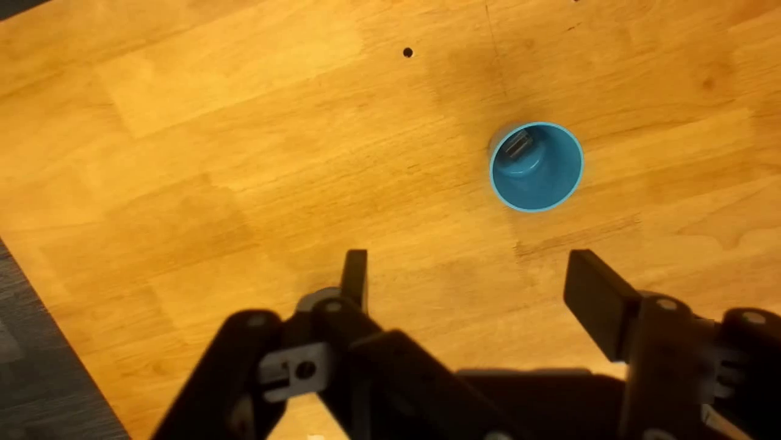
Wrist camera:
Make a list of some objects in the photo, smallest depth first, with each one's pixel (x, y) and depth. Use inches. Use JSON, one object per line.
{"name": "blue plastic cup", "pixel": [545, 175], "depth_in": 16.9}
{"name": "small dark metallic object", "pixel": [520, 142], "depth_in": 17.8}

